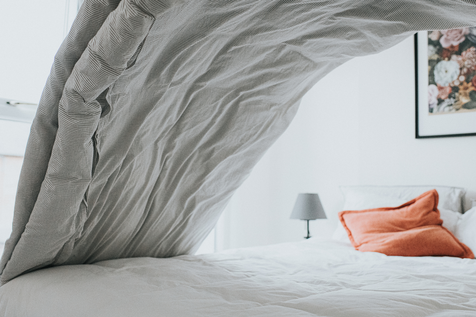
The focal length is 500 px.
**Question:** Please, the length of the orange pillow at (403, 230)?
**Answer:** Roughly 1.8 feet

**Question:** Report the depth value at the orange pillow at (403, 230).
**Answer:** Roughly 6.7 feet

